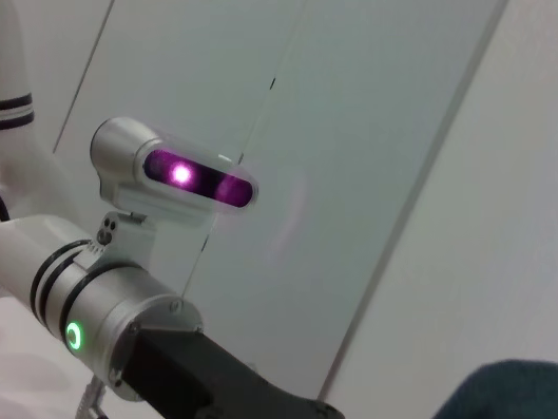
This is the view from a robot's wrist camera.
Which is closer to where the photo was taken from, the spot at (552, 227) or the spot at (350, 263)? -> spot at (552, 227)
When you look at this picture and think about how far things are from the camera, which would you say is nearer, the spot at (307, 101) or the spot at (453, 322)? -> spot at (453, 322)
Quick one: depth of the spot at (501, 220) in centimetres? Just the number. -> 76.4
